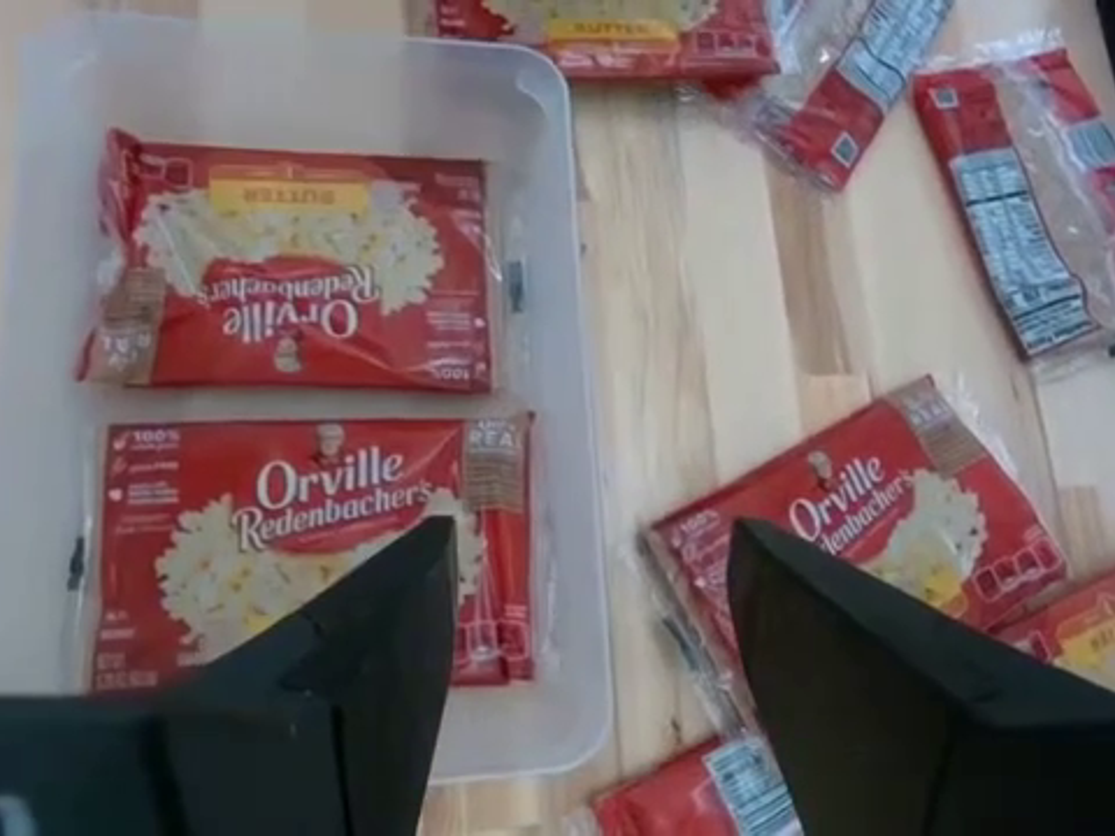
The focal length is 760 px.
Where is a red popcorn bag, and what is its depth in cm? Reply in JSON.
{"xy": [1034, 163], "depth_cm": 37.3}
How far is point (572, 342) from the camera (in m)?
0.296
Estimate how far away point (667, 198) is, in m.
0.344
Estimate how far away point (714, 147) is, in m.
0.355
